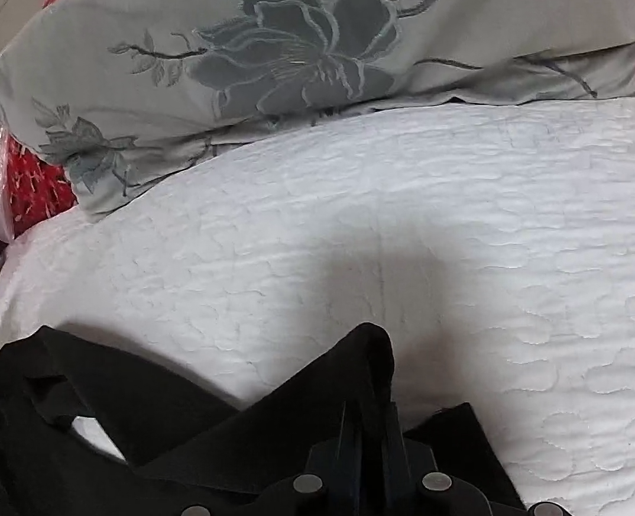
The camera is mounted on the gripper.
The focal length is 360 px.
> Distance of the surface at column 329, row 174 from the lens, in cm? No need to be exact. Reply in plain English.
The surface at column 329, row 174 has a depth from the camera of 25 centimetres.
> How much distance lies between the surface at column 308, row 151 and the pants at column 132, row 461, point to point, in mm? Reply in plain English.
Measured point to point, the surface at column 308, row 151 and the pants at column 132, row 461 are 246 millimetres apart.
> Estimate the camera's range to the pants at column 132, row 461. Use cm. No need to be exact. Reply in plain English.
From the viewpoint of this photo, the pants at column 132, row 461 is 16 centimetres away.
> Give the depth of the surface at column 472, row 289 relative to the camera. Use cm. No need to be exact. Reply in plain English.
Measured from the camera, the surface at column 472, row 289 is 17 centimetres away.
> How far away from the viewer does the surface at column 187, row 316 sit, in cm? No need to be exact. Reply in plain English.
Relative to the camera, the surface at column 187, row 316 sits at a depth of 23 centimetres.
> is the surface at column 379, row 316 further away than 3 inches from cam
yep
